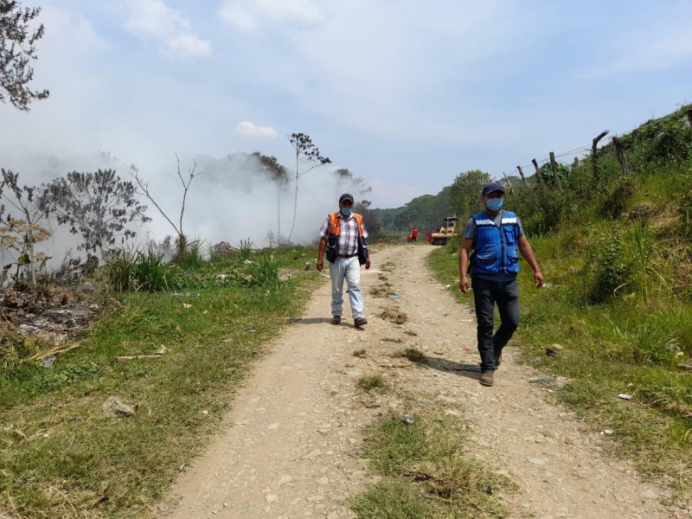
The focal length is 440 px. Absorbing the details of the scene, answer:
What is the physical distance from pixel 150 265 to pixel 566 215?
32.9 feet

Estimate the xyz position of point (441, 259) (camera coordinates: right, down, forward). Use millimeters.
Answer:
(3388, 15, 15703)

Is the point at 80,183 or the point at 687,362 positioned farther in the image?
the point at 80,183

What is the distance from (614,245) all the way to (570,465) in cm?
502

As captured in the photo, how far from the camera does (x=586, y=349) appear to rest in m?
5.23

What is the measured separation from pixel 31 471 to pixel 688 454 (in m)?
4.21

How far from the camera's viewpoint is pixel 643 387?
4.00 meters

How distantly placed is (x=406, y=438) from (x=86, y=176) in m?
21.5

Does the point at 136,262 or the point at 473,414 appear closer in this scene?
the point at 473,414

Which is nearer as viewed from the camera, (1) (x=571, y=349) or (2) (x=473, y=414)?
(2) (x=473, y=414)

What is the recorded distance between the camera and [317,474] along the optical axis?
2.88 metres

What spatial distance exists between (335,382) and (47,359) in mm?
3182

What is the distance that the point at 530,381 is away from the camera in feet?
14.8

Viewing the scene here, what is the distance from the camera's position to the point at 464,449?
306 centimetres

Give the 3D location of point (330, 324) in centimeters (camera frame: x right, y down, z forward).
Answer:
(-23, 97, 661)

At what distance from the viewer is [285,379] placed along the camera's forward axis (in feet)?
14.7

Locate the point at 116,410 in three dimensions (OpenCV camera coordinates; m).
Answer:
(-1.92, 1.26, 3.70)

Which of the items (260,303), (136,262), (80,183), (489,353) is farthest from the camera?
(80,183)

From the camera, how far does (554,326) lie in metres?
6.12

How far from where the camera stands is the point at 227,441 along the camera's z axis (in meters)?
3.34

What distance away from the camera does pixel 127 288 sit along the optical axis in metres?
8.80

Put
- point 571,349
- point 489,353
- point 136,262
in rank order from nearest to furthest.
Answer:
point 489,353 < point 571,349 < point 136,262

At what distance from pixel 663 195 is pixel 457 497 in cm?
873
